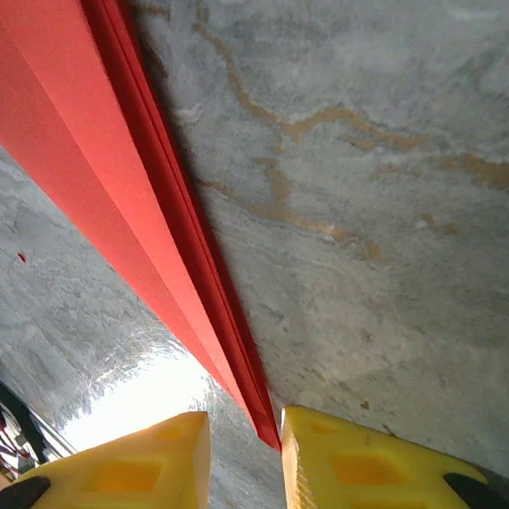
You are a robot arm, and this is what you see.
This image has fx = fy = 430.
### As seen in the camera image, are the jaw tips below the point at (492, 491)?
no

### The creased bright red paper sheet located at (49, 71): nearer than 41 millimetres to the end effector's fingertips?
no

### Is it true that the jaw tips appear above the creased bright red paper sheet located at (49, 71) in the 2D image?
no

